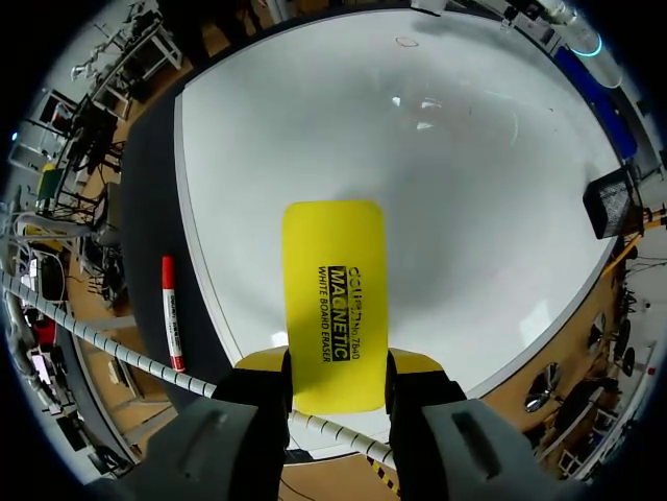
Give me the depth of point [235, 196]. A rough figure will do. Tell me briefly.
From the lens, point [235, 196] is about 19 cm away.
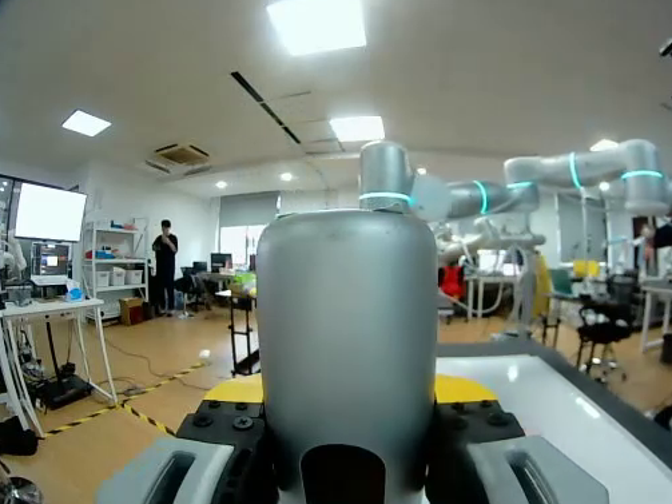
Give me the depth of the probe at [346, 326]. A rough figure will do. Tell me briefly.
From the lens, the probe at [346, 326] is about 6 cm away.
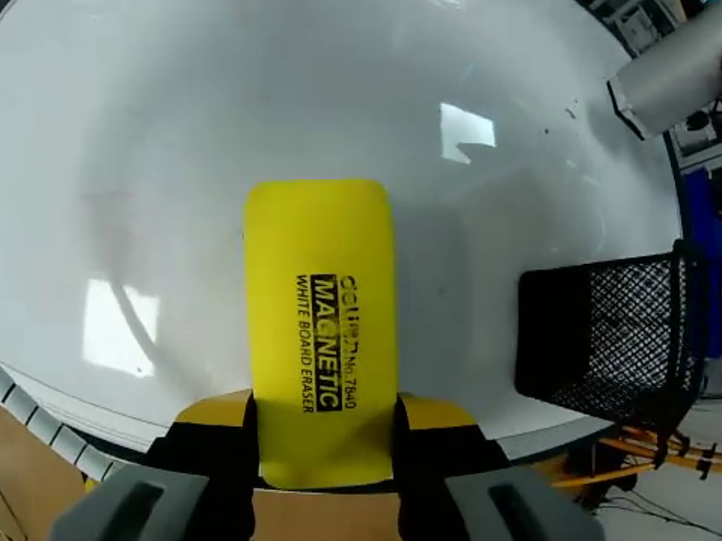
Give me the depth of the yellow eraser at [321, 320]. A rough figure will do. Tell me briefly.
From the lens, the yellow eraser at [321, 320] is about 9 cm away.
